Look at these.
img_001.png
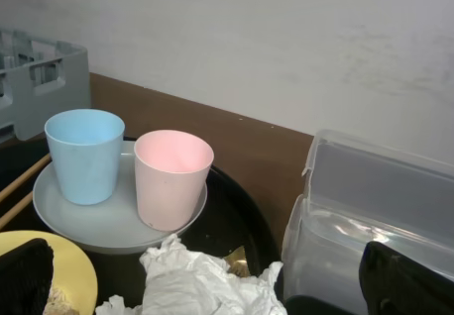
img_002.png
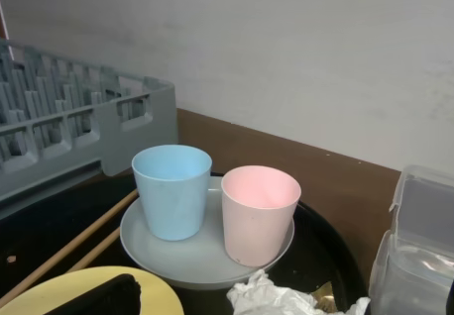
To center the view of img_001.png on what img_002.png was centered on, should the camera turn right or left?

Left.

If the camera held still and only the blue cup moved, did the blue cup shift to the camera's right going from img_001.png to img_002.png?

Yes.

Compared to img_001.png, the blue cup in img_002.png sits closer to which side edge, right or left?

Right.

